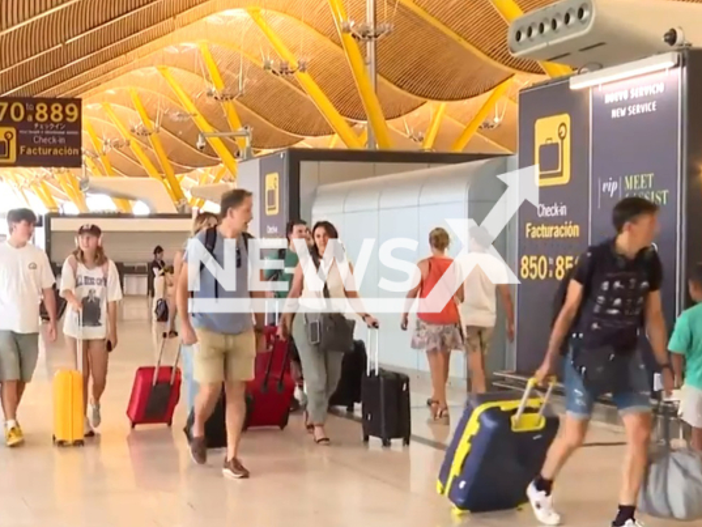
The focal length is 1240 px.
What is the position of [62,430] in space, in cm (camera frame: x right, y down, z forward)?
(-210, 122, 908)

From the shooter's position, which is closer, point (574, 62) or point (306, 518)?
point (306, 518)

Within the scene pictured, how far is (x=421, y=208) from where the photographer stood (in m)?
14.4

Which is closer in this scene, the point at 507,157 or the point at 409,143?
the point at 507,157

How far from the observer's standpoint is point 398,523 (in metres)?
6.41

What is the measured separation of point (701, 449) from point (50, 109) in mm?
21075

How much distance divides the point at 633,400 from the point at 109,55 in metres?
30.3

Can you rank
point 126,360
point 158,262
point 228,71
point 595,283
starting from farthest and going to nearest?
point 228,71 > point 158,262 > point 126,360 > point 595,283

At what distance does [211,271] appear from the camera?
769cm

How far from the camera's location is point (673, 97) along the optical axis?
9.02m

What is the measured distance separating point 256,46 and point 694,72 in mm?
36902

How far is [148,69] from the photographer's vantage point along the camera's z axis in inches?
2163

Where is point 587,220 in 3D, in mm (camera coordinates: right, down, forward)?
(1923, -351, 10089)

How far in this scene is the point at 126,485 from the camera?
748 centimetres

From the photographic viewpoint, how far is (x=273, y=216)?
15992 mm

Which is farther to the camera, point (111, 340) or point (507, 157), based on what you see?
point (507, 157)

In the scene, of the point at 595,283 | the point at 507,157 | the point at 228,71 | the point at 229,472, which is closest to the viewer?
the point at 595,283

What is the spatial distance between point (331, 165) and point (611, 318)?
10822 millimetres

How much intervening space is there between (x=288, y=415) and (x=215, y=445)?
3.83 feet

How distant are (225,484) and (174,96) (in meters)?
53.4

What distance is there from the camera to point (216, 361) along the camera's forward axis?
304 inches

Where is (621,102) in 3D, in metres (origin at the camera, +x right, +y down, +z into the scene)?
(2.10, -1.25, 9.64)

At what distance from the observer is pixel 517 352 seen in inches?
448
